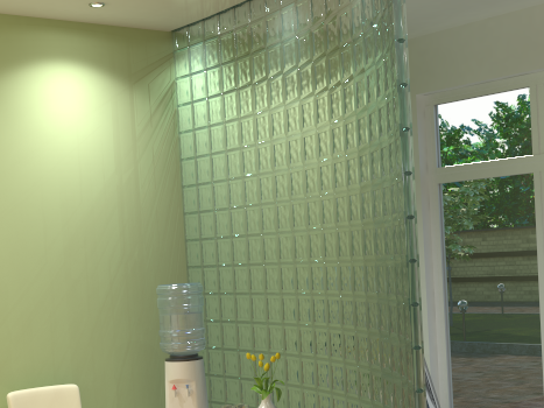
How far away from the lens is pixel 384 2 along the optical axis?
508 cm

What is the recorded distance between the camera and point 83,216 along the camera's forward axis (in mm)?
7213

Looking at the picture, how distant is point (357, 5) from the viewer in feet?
18.6

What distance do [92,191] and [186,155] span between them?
0.80m

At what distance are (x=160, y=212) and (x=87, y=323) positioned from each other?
3.30 ft

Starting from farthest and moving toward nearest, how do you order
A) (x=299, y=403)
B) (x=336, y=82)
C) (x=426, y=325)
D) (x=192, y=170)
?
(x=426, y=325), (x=192, y=170), (x=299, y=403), (x=336, y=82)

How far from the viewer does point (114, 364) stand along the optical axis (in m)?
7.28

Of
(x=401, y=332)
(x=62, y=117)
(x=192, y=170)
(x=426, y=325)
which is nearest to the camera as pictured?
(x=401, y=332)

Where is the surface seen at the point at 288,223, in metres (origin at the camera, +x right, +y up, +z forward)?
(0.10, -0.13, 6.65)

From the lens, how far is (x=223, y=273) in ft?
24.2

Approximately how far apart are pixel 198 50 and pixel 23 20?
124 cm

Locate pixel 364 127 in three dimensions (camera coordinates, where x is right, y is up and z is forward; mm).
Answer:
(495, 406, 5620)

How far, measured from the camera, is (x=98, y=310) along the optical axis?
285 inches

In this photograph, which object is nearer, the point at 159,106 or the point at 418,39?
the point at 159,106

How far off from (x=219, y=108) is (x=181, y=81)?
0.53 meters

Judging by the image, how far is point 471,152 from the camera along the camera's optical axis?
9037 mm

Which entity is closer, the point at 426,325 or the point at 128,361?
the point at 128,361

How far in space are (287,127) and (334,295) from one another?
1.17m

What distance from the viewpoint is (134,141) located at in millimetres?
7531

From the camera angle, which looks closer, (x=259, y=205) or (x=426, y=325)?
(x=259, y=205)

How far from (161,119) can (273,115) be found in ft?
4.03

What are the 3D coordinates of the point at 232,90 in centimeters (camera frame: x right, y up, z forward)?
(-27, 77, 720)

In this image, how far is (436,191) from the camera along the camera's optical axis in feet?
30.6
